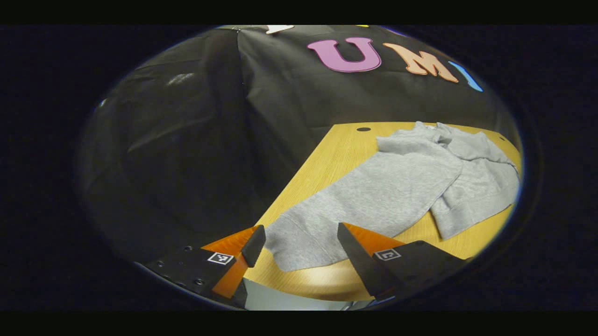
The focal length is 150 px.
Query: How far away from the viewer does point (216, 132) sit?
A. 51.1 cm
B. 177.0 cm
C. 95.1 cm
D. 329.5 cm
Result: A.
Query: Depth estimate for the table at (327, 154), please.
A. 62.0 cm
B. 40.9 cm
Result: B.
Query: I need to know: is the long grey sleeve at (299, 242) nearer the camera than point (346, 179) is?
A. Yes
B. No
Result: A.
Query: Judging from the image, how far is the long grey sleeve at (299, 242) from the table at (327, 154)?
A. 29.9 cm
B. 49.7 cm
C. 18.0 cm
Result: A.
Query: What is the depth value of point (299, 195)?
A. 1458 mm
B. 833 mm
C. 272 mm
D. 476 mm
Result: C.
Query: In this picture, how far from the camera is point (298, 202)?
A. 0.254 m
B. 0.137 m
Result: A.
